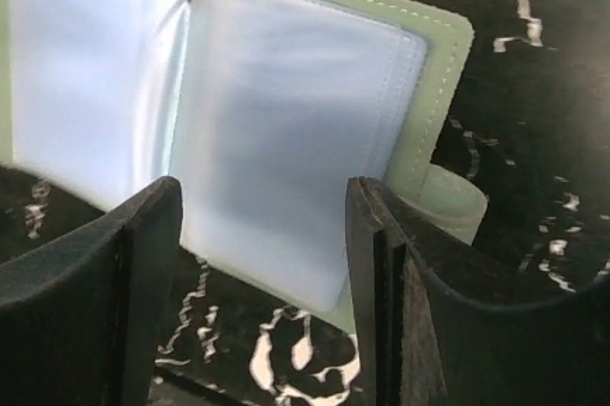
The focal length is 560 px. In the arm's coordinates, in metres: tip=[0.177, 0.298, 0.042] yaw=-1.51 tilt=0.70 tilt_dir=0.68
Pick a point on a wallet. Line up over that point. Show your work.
Wallet: pixel (155, 52)
Spot straight below the gripper: (285, 169)
Gap right in the image ≈ -0.044 m
Gap up in the image ≈ 0.030 m
Image right, in the arm's axes = (cos(yaw), sin(yaw)) = (cos(-1.51), sin(-1.51)) = (0.061, -0.998)
Image up, in the arm's axes = (-sin(yaw), cos(yaw)) = (0.998, 0.061)
Move = gap right × image right + gap up × image up = -0.044 × (0.061, -0.998) + 0.030 × (0.998, 0.061) = (0.027, 0.046) m
Target = tip + move = (0.177, 0.298) + (0.027, 0.046) = (0.204, 0.344) m
Distance to move = √(0.027² + 0.046²) = 0.053 m
Lined up before the move (within 0.02 m)? 0.053 ≥ 0.02, so no
